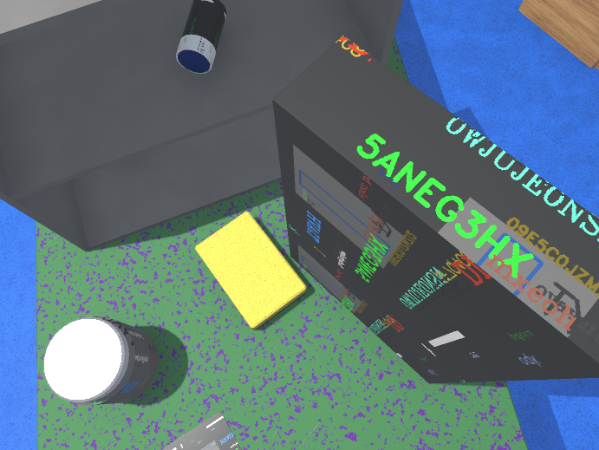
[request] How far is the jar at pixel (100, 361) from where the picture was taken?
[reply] about 398 mm
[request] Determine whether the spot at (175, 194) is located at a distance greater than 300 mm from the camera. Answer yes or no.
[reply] yes
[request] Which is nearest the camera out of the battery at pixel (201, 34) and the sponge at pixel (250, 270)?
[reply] the battery
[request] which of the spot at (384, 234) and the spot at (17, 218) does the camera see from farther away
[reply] the spot at (17, 218)
